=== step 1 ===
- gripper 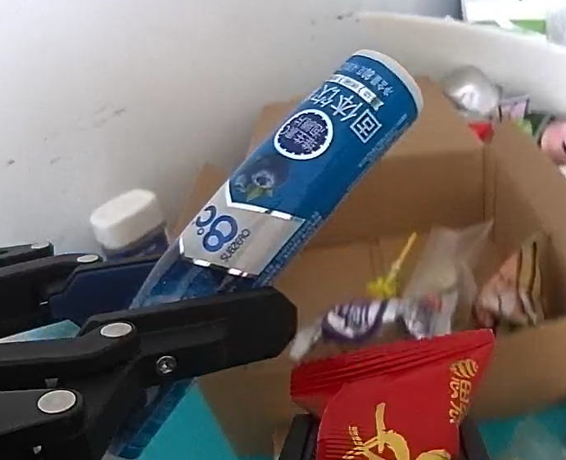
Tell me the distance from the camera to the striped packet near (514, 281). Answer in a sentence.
From where the picture was taken, the striped packet near (514, 281) is about 11.3 inches away.
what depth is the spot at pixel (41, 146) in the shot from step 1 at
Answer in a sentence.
The spot at pixel (41, 146) in the shot from step 1 appears at a camera distance of 18.5 inches.
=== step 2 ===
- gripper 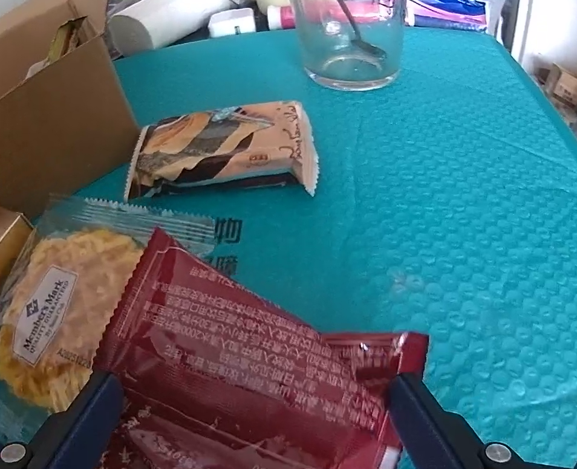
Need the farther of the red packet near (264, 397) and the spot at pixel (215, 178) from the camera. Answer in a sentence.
Depth comparison of the red packet near (264, 397) and the spot at pixel (215, 178): the farther is the spot at pixel (215, 178).
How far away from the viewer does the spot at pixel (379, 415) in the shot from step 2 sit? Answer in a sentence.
Relative to the camera, the spot at pixel (379, 415) in the shot from step 2 sits at a depth of 3.9 inches.
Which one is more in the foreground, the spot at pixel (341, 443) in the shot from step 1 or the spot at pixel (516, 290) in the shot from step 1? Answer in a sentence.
Out of the spot at pixel (341, 443) in the shot from step 1 and the spot at pixel (516, 290) in the shot from step 1, closest to the camera is the spot at pixel (341, 443) in the shot from step 1.
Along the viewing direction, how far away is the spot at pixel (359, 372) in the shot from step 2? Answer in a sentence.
The distance from the camera to the spot at pixel (359, 372) in the shot from step 2 is 4.1 inches.
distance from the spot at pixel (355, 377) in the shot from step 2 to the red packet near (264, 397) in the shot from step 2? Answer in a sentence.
In the real scene, the spot at pixel (355, 377) in the shot from step 2 and the red packet near (264, 397) in the shot from step 2 are separated by 1.1 inches, point to point.
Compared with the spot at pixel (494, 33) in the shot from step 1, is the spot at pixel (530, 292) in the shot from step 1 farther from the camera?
no
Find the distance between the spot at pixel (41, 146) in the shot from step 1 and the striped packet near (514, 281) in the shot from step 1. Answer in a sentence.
Between the spot at pixel (41, 146) in the shot from step 1 and the striped packet near (514, 281) in the shot from step 1, the distance is 17.7 inches.
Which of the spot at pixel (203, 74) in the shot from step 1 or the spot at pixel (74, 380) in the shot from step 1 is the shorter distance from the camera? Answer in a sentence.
For the spot at pixel (203, 74) in the shot from step 1 versus the spot at pixel (74, 380) in the shot from step 1, closer to the camera is the spot at pixel (74, 380) in the shot from step 1.
